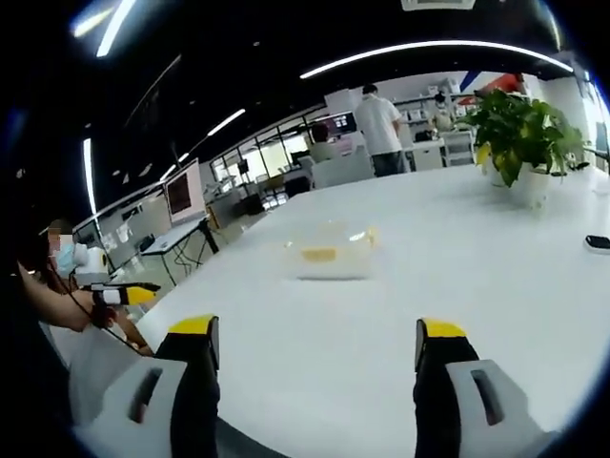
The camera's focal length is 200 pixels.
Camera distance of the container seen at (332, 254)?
~13.7 inches
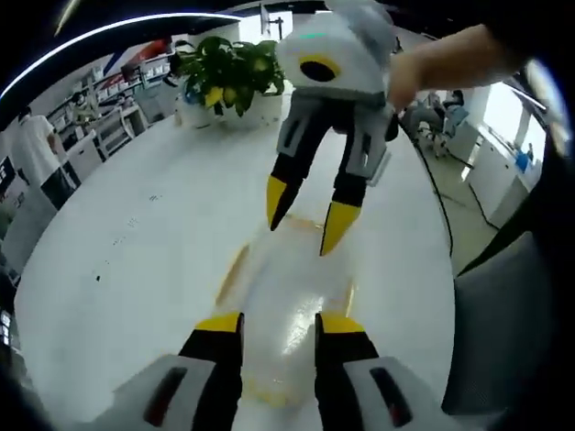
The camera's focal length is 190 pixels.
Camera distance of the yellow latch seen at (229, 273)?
~9.5 inches
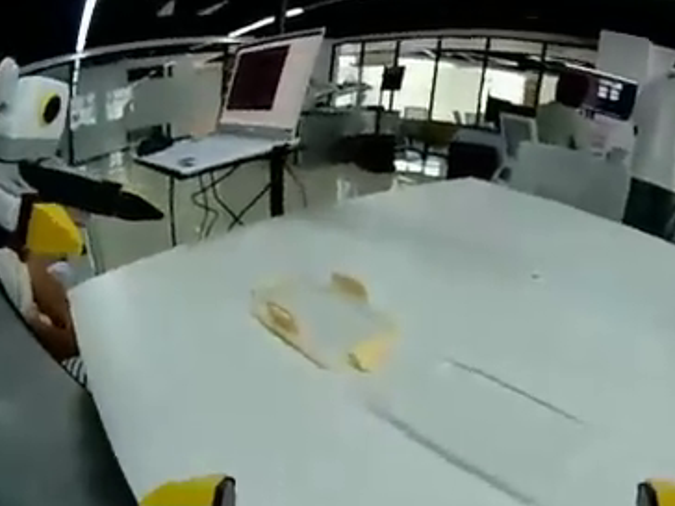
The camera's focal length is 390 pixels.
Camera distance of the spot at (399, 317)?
~17.8 inches
